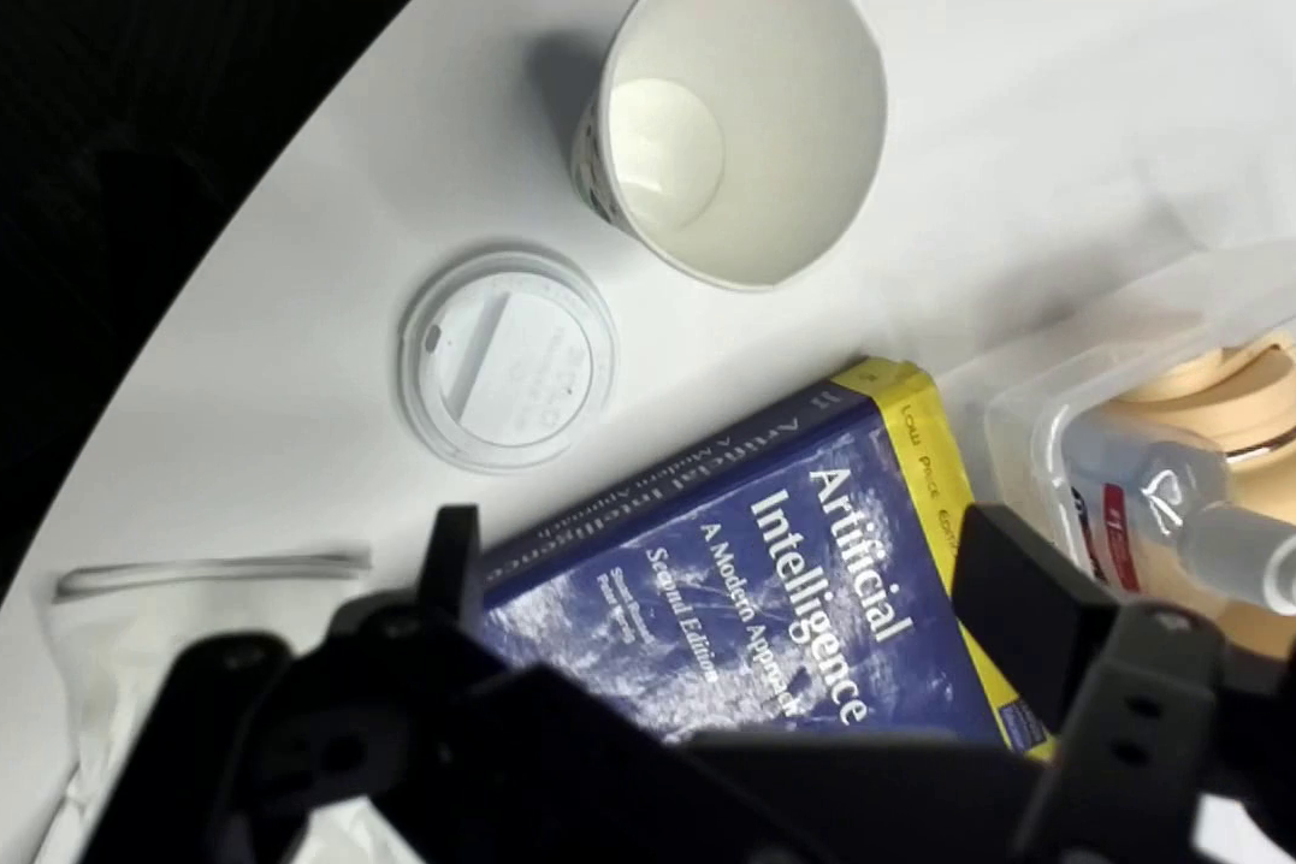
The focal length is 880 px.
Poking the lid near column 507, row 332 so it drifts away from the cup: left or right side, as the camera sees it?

Right

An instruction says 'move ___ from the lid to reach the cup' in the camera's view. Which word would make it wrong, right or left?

Left

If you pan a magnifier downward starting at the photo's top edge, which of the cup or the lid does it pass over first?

The cup

